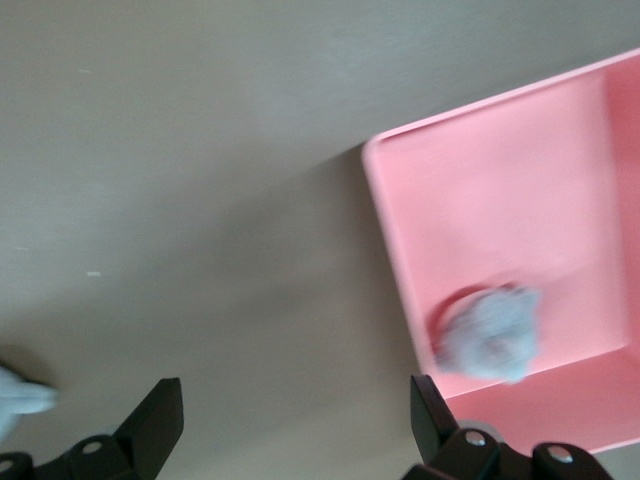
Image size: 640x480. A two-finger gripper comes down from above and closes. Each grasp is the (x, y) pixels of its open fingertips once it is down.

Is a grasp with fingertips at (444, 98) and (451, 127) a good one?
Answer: Yes

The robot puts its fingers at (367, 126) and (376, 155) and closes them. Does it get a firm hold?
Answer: No

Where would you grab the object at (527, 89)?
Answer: [[463, 92], [469, 122]]

